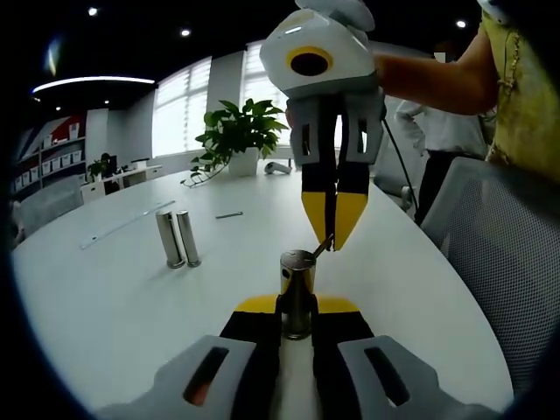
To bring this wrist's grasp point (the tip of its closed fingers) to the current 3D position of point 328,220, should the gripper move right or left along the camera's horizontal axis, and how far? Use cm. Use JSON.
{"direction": "right", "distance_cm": 2.3}

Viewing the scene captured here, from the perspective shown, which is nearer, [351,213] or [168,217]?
[351,213]

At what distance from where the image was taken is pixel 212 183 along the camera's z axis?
0.647 m

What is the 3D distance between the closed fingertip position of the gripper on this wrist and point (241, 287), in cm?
6.8

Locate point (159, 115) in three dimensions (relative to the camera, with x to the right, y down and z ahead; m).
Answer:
(-2.808, -2.054, 2.696)

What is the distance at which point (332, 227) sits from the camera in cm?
13.9

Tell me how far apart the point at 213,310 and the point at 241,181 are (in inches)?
23.08

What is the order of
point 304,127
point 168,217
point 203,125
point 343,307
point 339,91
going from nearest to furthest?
point 343,307 → point 339,91 → point 304,127 → point 168,217 → point 203,125

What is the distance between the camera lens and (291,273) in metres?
0.090

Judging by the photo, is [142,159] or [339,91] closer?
[339,91]

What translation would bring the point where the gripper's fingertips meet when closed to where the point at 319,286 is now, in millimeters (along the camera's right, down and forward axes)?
(21, 10, 47)

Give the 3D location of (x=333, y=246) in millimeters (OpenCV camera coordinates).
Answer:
(31, 25, 138)

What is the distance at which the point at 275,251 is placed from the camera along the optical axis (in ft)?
0.724

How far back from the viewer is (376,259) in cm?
20.2

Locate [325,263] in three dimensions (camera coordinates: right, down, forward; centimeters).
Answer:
(3.6, 5.6, 19.8)

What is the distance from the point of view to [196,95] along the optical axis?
2410 millimetres

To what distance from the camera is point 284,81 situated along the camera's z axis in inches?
4.05

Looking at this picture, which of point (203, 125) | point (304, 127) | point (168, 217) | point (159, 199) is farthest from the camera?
point (203, 125)

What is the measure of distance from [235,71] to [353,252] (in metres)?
3.018

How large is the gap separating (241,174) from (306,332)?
0.746m

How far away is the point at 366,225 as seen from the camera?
0.298 m

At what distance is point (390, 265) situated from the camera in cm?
18.7

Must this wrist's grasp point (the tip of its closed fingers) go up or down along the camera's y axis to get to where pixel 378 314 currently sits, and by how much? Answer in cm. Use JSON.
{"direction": "down", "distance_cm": 2.5}

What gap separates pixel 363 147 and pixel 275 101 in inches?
99.35

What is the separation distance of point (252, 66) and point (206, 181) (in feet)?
8.050

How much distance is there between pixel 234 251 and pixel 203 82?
3.440 meters
